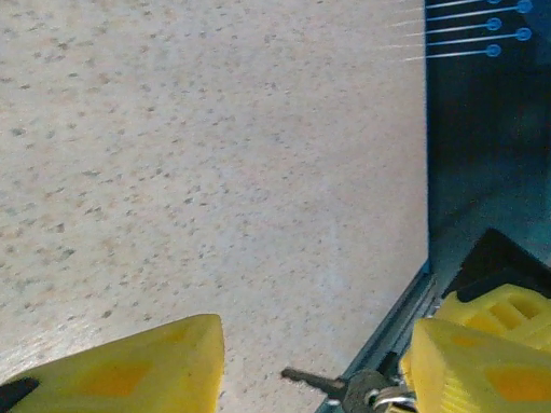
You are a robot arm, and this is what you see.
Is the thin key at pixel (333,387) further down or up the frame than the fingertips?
down
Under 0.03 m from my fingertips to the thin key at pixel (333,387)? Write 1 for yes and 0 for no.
0
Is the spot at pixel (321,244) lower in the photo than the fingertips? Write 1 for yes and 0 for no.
0
